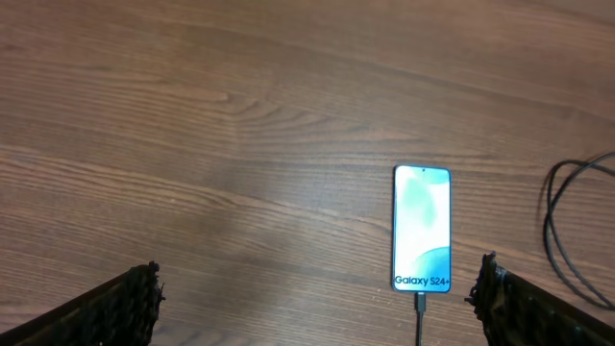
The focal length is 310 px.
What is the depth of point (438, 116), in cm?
42.8
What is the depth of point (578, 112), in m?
0.455
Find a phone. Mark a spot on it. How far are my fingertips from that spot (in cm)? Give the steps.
Where the fingertips would meet: at (305, 284), depth ≈ 9.5 cm
Phone: at (421, 196), depth ≈ 39.9 cm
Ahead = object depth − fingertip depth = 39.9 − 9.5 = 30.4 cm
Right of the fingertips ≈ 14.6 cm
Down from the fingertips ≈ -0.4 cm
Total distance = √(ahead² + right² + down²) = √(30.4² + 14.6² + (-0.4)²) = 33.7 cm
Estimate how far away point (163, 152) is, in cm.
37.9
